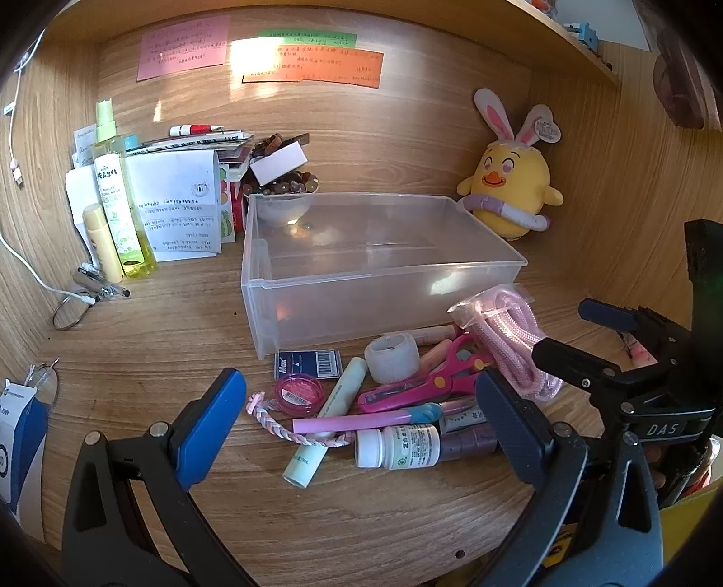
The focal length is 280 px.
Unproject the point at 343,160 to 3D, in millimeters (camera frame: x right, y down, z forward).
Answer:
(-30, -215, 418)

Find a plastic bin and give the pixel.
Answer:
(362, 271)

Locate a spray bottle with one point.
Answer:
[120,203]

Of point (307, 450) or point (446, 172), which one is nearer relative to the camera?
point (307, 450)

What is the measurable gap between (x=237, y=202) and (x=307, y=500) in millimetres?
328

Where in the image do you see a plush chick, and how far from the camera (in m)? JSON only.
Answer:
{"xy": [511, 190], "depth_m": 0.372}

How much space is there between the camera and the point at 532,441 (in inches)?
2.34

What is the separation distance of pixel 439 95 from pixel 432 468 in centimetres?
51.2

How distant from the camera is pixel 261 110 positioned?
0.33 metres

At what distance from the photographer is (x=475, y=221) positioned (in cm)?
30.3

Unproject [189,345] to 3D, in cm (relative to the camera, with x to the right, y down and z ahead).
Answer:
(-15.0, 4.6, 20.6)

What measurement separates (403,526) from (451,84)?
1.873 feet

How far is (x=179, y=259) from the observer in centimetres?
29.6

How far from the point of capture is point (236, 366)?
0.652ft

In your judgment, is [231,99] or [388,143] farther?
[388,143]

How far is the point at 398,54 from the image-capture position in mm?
314

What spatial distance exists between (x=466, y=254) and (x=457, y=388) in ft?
0.63

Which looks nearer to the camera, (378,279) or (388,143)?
(378,279)

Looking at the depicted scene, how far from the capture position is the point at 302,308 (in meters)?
0.19

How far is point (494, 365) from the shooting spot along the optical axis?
0.21 m
